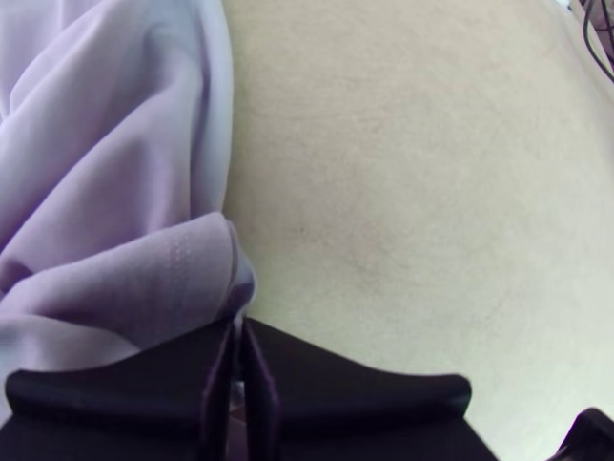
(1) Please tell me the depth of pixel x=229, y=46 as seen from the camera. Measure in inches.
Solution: 4.8 inches.
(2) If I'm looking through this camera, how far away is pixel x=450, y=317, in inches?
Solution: 5.0 inches.
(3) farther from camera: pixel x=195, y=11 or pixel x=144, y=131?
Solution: Pixel x=195, y=11.
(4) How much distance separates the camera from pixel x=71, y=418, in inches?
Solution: 1.2 inches.
